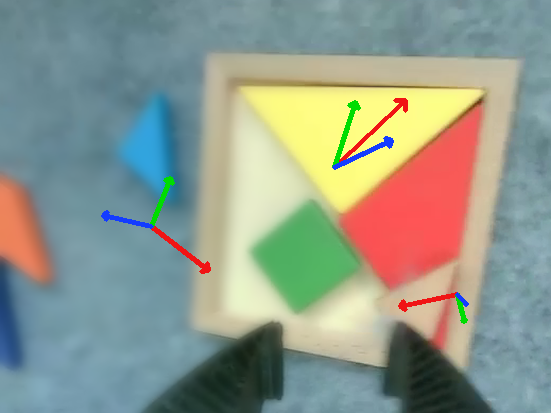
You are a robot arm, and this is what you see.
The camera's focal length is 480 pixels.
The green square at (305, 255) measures 37 mm across.
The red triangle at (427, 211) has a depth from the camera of 183 mm.
